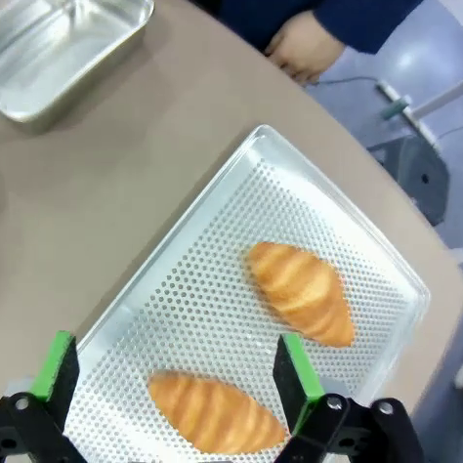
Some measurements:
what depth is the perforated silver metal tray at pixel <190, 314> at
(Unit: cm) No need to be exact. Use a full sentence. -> The range from the camera to the perforated silver metal tray at pixel <190, 314> is 33 centimeters.
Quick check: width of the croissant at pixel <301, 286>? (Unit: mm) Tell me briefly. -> Measured across, the croissant at pixel <301, 286> comes to 66 millimeters.
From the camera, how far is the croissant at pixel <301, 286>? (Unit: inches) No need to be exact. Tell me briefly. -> The croissant at pixel <301, 286> sits 12 inches from the camera.
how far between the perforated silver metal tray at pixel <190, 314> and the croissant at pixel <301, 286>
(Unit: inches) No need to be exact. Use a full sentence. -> From the perforated silver metal tray at pixel <190, 314> to the croissant at pixel <301, 286> it is 4 inches.
